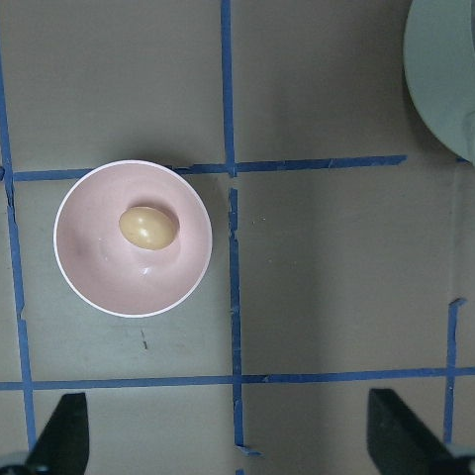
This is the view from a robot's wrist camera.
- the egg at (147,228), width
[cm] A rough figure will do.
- approx. 4 centimeters
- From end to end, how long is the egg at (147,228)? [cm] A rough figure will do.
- approx. 6 centimeters
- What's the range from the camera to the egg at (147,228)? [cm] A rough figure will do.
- approx. 46 centimeters
